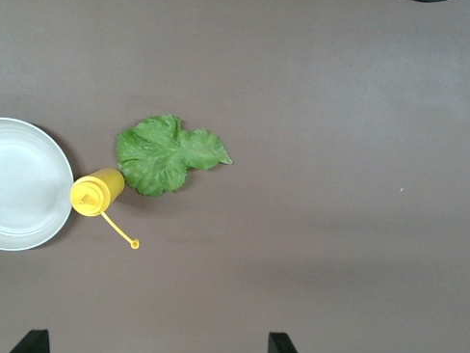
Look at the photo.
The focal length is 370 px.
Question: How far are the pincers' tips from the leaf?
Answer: ~41.8 centimetres.

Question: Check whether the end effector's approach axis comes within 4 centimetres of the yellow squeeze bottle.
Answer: No.

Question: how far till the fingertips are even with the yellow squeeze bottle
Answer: ~27.2 centimetres.

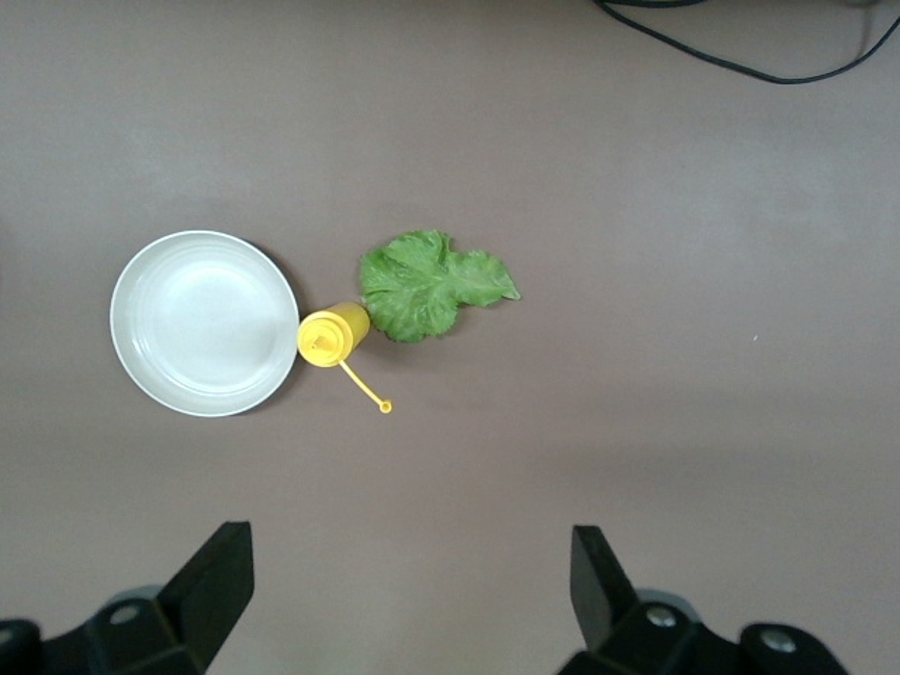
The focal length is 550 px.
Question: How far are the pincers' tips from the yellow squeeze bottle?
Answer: ~30.7 centimetres.

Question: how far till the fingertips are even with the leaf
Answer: ~43.0 centimetres.

